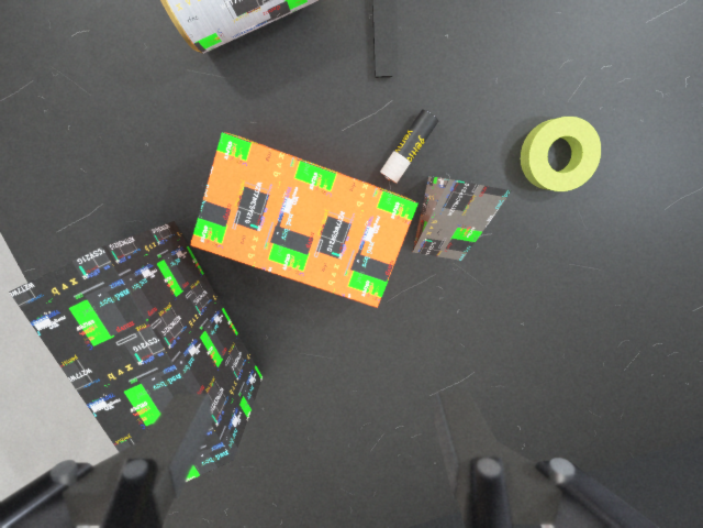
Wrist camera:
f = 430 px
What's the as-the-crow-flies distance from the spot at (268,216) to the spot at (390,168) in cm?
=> 11.6
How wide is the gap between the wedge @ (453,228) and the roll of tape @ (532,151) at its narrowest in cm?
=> 4.2
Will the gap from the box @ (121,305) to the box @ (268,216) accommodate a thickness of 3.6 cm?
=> No.
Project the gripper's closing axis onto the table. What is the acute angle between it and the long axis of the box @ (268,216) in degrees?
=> 20
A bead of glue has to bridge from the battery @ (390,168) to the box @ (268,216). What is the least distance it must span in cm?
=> 0.9
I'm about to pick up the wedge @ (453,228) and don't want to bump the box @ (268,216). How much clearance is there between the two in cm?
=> 1.5
